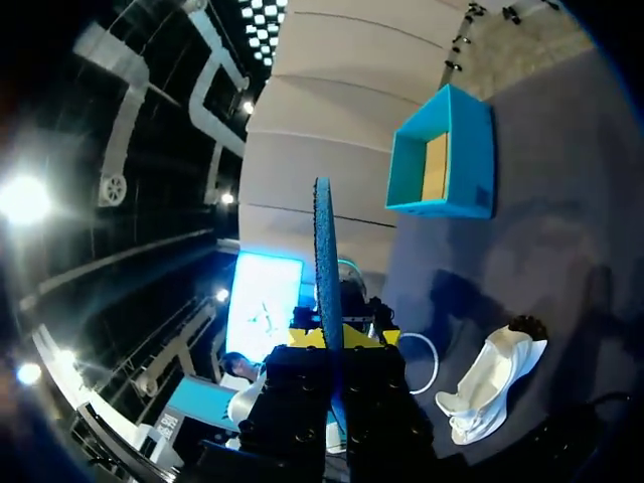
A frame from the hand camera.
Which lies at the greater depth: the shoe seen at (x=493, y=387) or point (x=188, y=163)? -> Point (x=188, y=163) lies farther out.
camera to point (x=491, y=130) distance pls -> Estimated at 35.1 centimetres.
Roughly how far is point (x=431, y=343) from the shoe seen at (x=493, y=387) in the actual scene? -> Straight line: 30.0 centimetres.
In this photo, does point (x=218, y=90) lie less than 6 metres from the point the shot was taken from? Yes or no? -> yes
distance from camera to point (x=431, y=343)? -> The depth is 53.6 centimetres.
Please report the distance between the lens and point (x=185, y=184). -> The camera is 383.3 centimetres from point (x=185, y=184).
